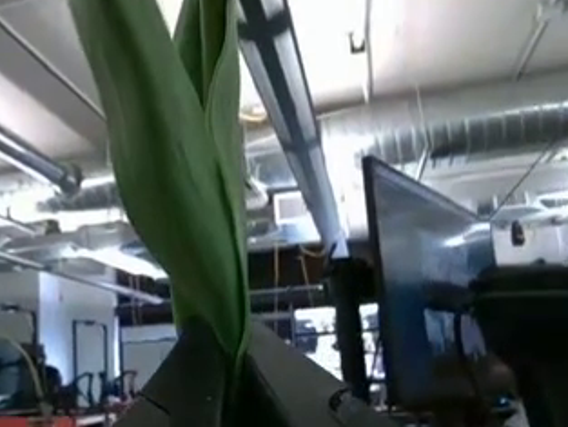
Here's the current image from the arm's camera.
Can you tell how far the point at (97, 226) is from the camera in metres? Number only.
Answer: 5.25
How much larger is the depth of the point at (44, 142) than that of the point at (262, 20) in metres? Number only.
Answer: 1.64
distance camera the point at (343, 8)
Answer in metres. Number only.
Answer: 3.40
